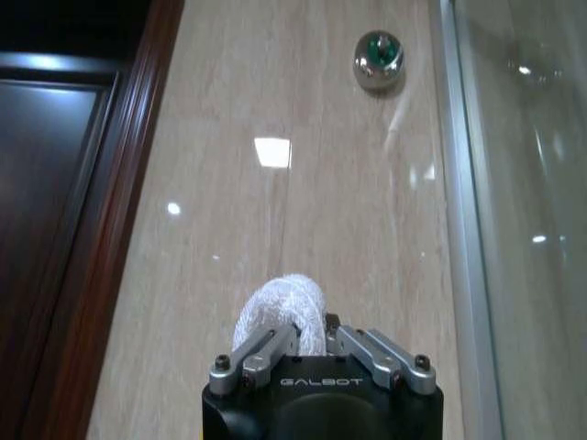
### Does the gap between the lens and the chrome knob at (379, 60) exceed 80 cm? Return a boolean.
False

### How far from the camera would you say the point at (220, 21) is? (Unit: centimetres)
~58.3 cm.

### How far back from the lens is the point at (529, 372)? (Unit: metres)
~0.365 m.

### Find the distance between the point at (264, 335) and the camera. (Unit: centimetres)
~15.4 cm.

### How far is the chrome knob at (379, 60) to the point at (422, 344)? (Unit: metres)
~0.352 m.

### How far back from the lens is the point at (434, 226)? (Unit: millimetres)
~451 mm.

